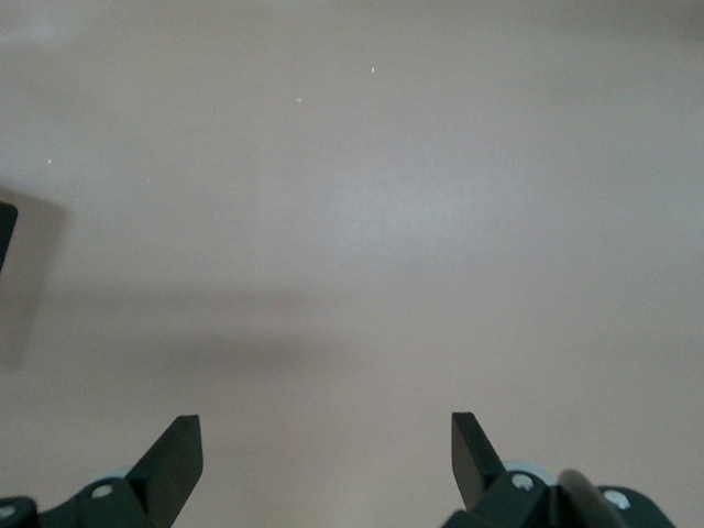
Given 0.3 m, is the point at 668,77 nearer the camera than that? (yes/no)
No
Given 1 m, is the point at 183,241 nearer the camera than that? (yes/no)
Yes
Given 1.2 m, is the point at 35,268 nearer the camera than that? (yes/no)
Yes
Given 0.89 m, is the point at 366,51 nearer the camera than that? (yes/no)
Yes
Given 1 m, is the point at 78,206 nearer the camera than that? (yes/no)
Yes
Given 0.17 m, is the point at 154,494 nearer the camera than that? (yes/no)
Yes
